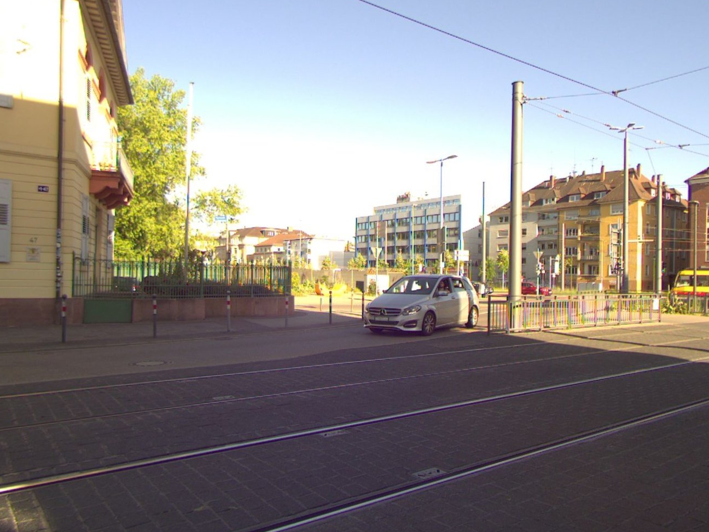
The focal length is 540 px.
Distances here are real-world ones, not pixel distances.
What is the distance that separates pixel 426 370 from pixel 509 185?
27.2ft

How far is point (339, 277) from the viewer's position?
54894mm

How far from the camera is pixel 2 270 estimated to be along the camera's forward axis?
1325 centimetres

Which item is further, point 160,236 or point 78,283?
point 160,236

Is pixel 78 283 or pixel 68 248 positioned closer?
pixel 68 248

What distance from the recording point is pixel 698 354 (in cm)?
1051

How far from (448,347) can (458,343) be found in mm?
532

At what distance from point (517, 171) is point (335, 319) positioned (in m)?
6.65

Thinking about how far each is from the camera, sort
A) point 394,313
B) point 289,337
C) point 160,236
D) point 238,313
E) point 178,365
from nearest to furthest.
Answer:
1. point 178,365
2. point 289,337
3. point 394,313
4. point 238,313
5. point 160,236

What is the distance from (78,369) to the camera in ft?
25.5

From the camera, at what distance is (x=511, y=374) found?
302 inches

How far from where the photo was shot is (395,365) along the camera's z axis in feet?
27.0

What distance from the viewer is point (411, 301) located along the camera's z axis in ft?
46.3

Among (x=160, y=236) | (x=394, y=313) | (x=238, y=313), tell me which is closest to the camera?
(x=394, y=313)

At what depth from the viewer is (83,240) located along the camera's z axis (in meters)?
16.0

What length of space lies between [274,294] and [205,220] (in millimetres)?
44088

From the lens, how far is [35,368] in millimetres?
7766

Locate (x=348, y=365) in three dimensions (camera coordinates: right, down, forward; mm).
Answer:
(-96, 1439, 8105)

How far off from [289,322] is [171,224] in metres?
44.4

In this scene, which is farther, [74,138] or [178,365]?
[74,138]

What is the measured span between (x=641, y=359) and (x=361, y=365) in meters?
4.89

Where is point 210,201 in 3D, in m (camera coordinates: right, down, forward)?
(-16.27, -6.92, 59.85)

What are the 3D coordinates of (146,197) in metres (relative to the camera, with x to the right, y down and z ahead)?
(-21.22, -6.72, 53.83)
